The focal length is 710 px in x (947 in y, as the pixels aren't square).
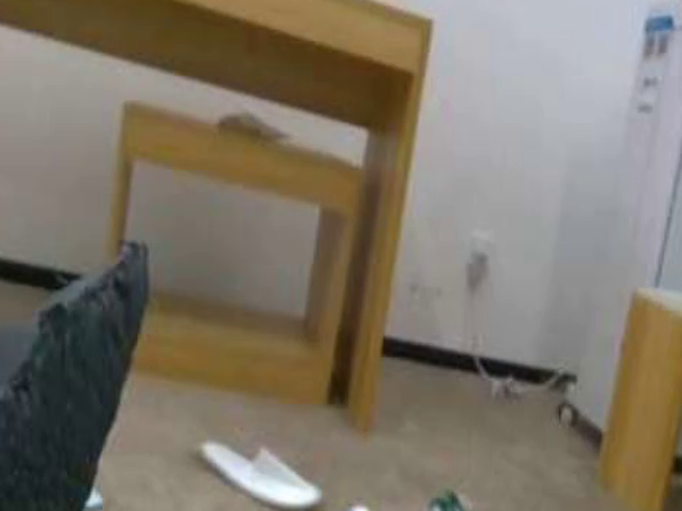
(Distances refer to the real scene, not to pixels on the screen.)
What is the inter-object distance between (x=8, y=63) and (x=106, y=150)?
1.034 feet

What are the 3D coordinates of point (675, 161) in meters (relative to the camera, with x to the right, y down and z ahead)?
(0.907, -0.190, 1.856)

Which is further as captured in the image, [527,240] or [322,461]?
[527,240]

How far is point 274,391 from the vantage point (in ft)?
5.892

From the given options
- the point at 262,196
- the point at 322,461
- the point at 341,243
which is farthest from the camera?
the point at 262,196

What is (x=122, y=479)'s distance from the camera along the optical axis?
4.166 feet

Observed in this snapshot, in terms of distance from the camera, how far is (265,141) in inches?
68.65

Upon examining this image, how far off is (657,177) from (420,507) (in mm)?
1022

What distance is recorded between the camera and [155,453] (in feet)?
4.562

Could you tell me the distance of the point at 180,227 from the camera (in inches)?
87.03

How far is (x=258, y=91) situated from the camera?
1.930 metres

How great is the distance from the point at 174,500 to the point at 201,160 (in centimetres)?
65.8

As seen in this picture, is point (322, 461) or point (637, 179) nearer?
point (322, 461)

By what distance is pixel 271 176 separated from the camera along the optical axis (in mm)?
1729

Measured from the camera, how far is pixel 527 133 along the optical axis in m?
2.392

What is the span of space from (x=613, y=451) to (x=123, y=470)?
46.50 inches

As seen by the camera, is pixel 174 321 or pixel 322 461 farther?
pixel 174 321

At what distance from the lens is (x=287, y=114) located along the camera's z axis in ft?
7.492

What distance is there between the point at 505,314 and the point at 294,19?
3.984ft

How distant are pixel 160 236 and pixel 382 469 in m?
0.988

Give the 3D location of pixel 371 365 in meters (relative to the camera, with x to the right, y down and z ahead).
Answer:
(0.076, 0.202, 1.724)

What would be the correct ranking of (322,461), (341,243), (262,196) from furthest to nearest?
(262,196) > (341,243) > (322,461)

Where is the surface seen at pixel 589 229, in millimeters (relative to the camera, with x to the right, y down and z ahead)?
(891, -71, 2477)
